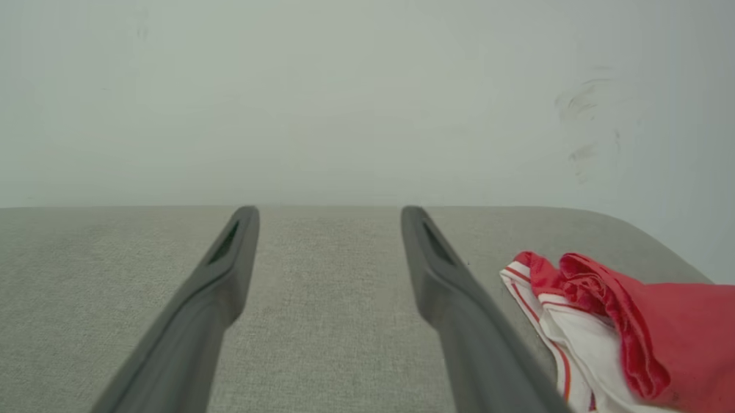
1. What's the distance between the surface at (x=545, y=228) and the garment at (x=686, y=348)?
9.0 inches
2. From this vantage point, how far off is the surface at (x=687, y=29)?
22.6 inches
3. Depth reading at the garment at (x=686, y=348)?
9.3 inches
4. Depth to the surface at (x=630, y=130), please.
25.2 inches
